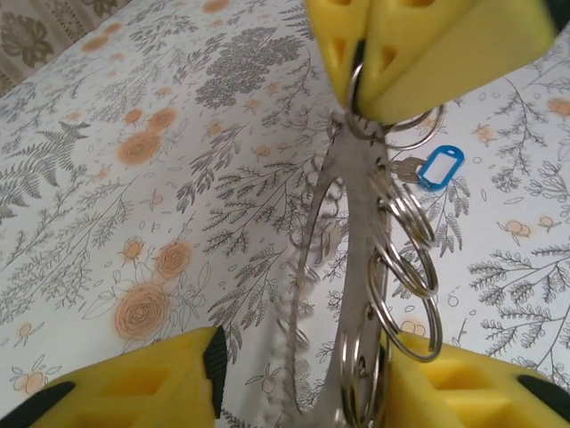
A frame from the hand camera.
Which direction of camera yaw, left or right, would take the blue tag at 441,167 farther from the middle of the image?
Answer:
left
In the camera image, which side of the keys at 408,168, left or right, is the one farther from the gripper?
Answer:
right
